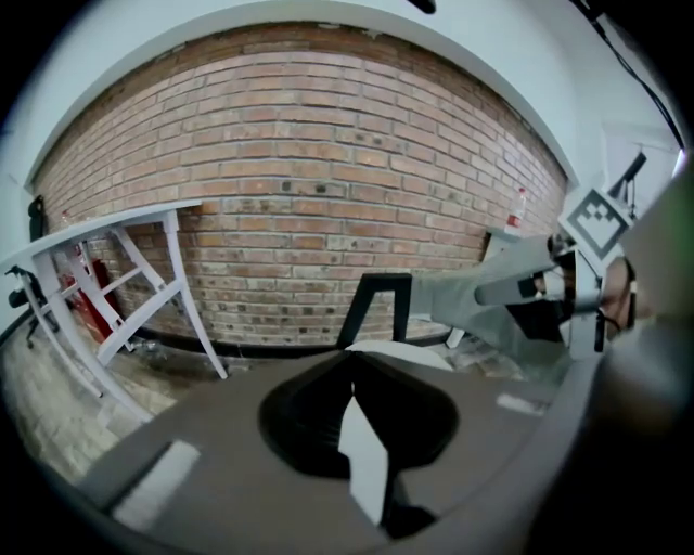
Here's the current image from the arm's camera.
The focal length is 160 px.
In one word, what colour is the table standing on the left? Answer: White
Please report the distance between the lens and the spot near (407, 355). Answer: 34 cm
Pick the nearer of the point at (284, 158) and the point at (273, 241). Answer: The point at (284, 158)
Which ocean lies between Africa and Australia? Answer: The Indian Ocean lies between Africa and Australia.
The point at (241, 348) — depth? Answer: 69 cm
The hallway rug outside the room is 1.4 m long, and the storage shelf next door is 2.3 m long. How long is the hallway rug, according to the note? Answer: The hallway rug is 1.4 m long.
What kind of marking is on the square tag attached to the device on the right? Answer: A blocky, pixel-like pattern
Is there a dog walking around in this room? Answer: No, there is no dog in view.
